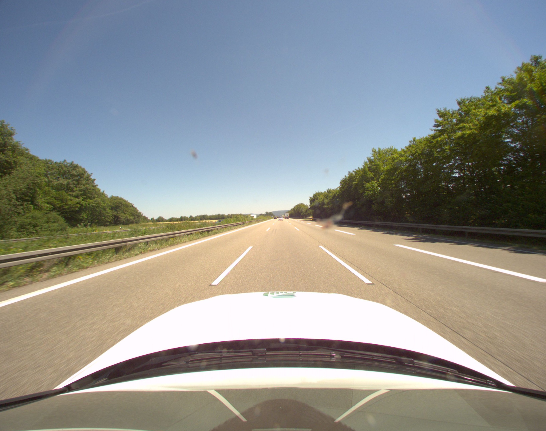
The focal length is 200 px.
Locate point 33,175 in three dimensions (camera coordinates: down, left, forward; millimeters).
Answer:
(-5376, 33973, 28478)

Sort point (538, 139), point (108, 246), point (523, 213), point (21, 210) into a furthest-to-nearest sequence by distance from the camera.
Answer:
point (21, 210) → point (523, 213) → point (538, 139) → point (108, 246)

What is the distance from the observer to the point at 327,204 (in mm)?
49347

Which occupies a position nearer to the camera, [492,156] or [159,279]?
[159,279]

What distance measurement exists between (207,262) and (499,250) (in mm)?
11303

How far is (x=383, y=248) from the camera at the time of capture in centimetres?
940

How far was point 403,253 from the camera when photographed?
7.99 meters

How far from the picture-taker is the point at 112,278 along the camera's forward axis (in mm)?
5259

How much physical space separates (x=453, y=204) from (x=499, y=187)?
12.5 ft

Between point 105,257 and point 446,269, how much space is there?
11.1 m

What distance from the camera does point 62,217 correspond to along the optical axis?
103 feet

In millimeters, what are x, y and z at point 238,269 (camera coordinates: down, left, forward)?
(1596, 1107, 5932)

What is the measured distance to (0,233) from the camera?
75.9 feet

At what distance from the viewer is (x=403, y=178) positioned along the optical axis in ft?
66.5

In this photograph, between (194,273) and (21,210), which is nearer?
(194,273)

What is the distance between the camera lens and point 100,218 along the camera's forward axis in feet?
236

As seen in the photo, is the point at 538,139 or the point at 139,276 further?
the point at 538,139

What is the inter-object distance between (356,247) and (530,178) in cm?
995

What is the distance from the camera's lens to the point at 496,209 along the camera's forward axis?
12398mm

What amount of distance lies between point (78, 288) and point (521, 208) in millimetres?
18644

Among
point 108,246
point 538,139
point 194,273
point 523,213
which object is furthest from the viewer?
point 523,213

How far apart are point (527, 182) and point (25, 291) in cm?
1976

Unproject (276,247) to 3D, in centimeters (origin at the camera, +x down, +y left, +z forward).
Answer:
(162, 1, 1020)
